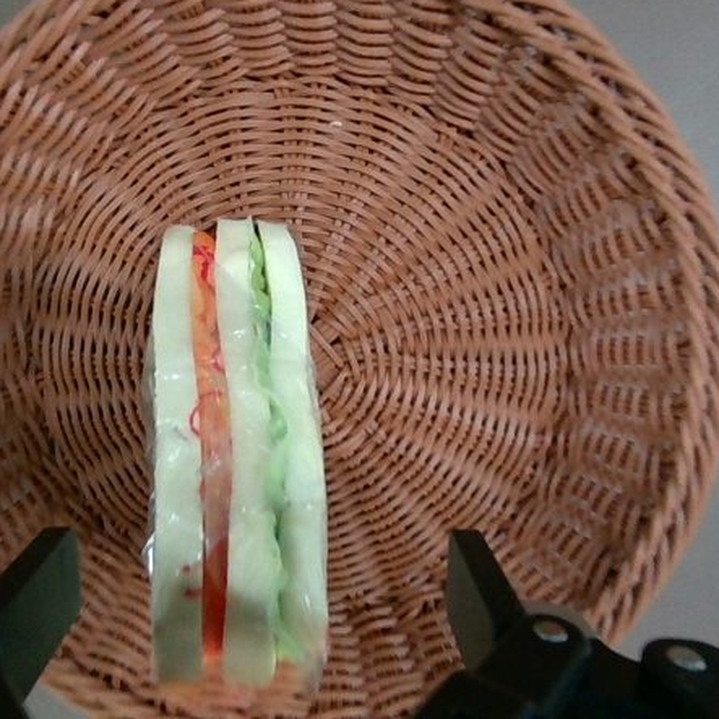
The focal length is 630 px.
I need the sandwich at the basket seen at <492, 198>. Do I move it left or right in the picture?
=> right
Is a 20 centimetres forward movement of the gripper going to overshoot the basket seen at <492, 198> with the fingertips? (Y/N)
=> Y
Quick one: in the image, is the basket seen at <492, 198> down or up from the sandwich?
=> up
